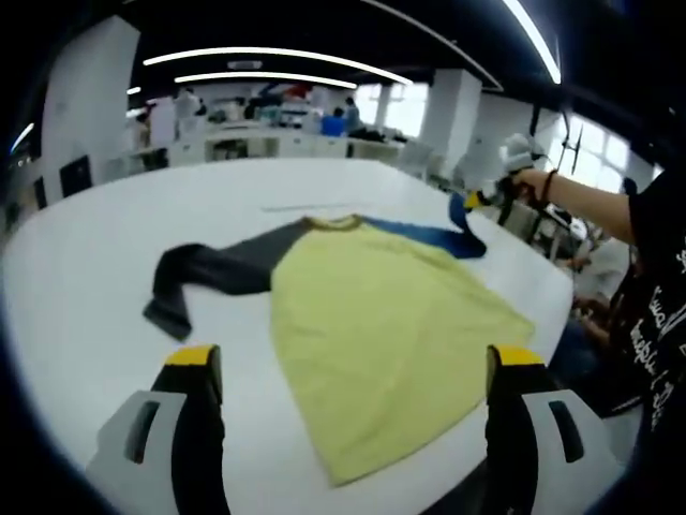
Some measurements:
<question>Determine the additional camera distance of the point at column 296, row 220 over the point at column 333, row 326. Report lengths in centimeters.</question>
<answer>20 cm</answer>
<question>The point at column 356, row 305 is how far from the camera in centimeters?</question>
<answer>29 cm</answer>
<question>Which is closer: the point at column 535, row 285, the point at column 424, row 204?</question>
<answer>the point at column 535, row 285</answer>
